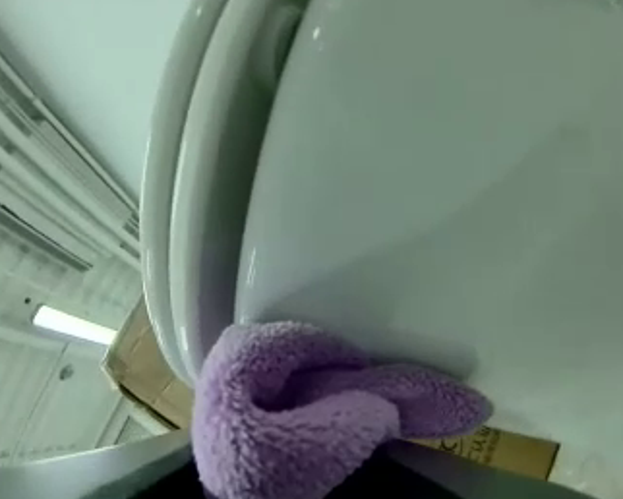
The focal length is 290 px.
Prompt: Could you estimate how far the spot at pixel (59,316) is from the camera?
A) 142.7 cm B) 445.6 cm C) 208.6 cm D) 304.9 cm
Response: C) 208.6 cm

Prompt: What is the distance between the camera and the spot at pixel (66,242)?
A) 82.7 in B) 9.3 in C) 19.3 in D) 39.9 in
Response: A) 82.7 in

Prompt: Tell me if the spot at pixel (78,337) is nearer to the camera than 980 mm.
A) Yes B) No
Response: B) No

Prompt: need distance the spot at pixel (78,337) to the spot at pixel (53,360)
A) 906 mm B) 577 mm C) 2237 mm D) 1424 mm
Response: B) 577 mm

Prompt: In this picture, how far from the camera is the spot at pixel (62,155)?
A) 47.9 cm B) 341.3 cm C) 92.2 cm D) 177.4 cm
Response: D) 177.4 cm

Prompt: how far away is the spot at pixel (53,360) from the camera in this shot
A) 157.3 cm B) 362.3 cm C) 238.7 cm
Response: C) 238.7 cm

